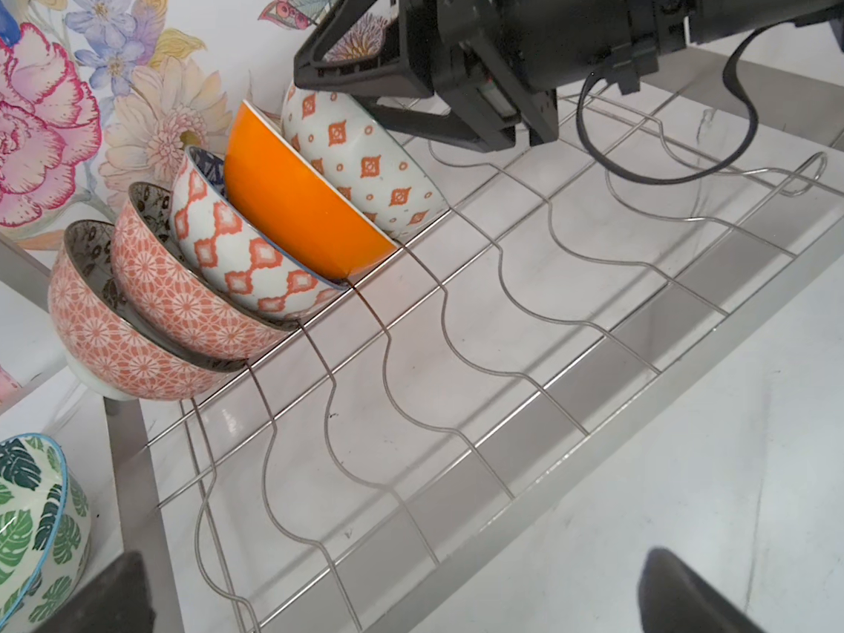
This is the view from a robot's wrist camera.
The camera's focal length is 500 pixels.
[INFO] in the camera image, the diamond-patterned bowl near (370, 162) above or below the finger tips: above
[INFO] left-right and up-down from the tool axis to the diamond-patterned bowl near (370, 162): 1cm to the left / 3cm up
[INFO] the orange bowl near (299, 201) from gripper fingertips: 18cm
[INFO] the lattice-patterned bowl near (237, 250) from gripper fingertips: 18cm
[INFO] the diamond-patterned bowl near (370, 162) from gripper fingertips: 19cm
